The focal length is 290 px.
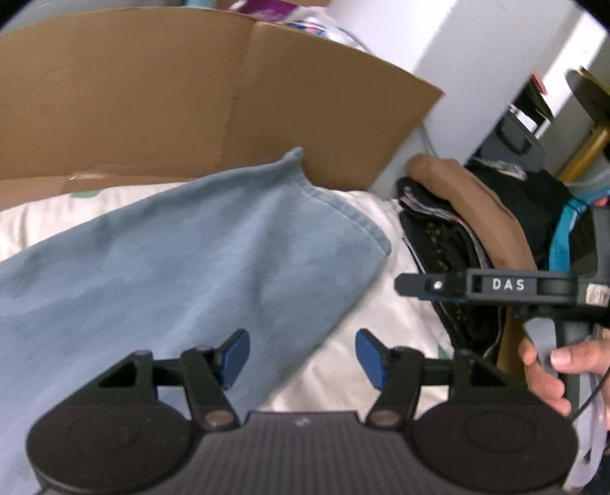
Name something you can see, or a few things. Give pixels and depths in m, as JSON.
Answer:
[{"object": "light blue jeans", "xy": [171, 259], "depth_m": 0.232}]

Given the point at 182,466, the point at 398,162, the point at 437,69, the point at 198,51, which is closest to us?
the point at 182,466

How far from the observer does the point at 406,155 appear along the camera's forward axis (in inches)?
14.95

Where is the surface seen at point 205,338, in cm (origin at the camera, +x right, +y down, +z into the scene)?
(-7.3, 5.4, 20.4)

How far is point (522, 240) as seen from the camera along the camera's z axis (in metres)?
0.280

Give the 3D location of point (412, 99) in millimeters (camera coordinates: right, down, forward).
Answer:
(137, -208, 287)

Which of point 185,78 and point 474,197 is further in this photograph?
point 474,197

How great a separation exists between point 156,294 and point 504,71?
0.513 m

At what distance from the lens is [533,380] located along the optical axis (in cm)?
14.3

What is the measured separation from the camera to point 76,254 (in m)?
0.193

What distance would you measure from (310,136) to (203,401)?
1.104 feet

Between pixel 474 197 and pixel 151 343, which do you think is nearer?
pixel 151 343

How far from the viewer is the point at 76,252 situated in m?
0.194

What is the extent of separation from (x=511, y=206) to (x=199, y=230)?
0.562 meters

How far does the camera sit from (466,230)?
27.3cm

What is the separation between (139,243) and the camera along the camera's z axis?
0.747 feet

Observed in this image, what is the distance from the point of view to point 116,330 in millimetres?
180

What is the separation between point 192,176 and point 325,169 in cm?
18.4
